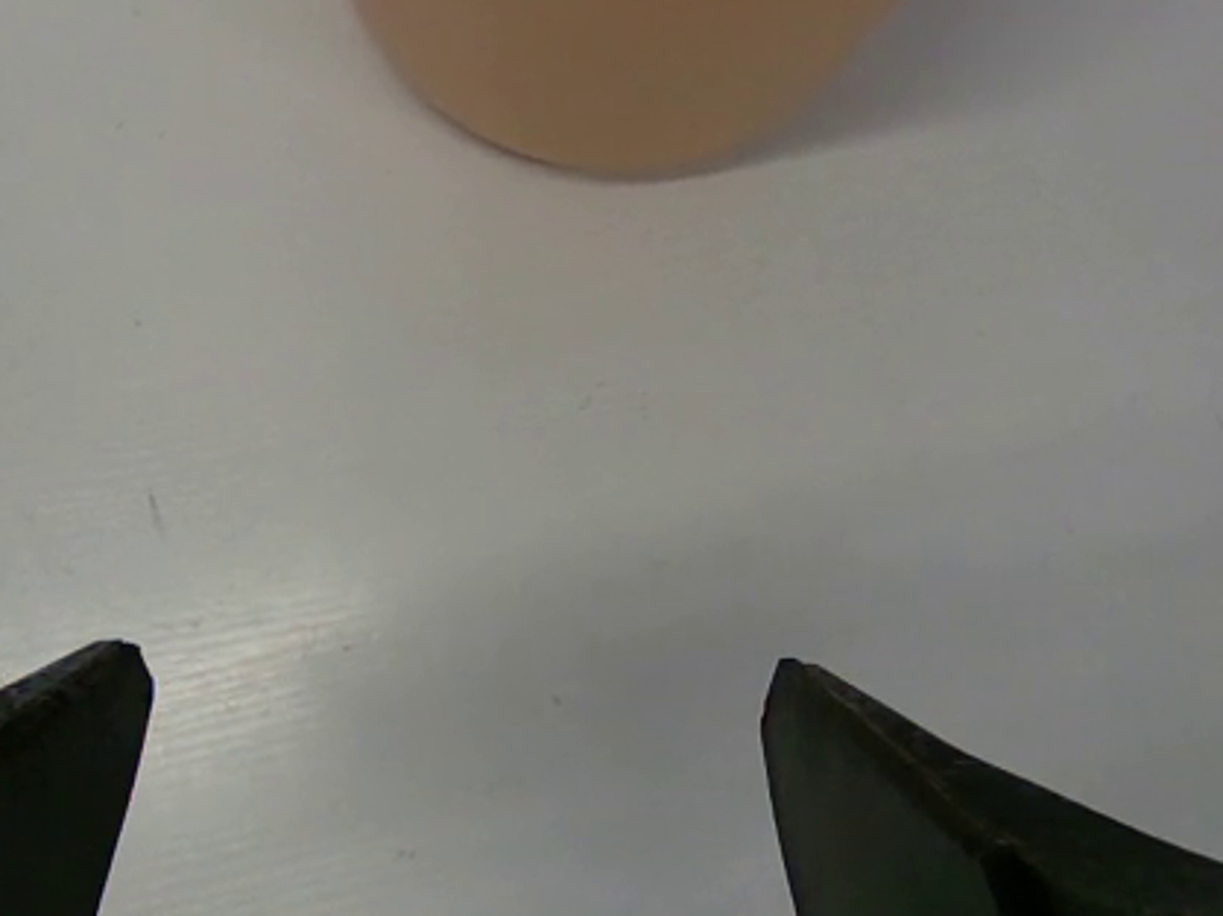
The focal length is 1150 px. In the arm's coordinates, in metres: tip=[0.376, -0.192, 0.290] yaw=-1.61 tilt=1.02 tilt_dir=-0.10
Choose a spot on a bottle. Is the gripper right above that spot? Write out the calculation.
Bottle: pixel (624, 4)
Spot straight below the gripper: (407, 691)
Error right in the picture ≈ 0.049 m
Error up in the picture ≈ 0.177 m
Picture right, in the arm's axes = (cos(yaw), sin(yaw)) = (cos(-1.61), sin(-1.61)) = (-0.039, -0.999)
Picture up, in the arm's axes = (-sin(yaw), cos(yaw)) = (0.999, -0.039)
Move = error right * picture right + error up * picture up = 0.049 * (-0.039, -0.999) + 0.177 * (0.999, -0.039) = (0.175, -0.056) m
New position = tip + move = (0.376, -0.192) + (0.175, -0.056) = (0.551, -0.248) m
Distance to move = sqrt(0.175^2 + (-0.056)^2) = 0.184 m
Lined up (within 0.02 m)? 0.184 >= 0.02, so no
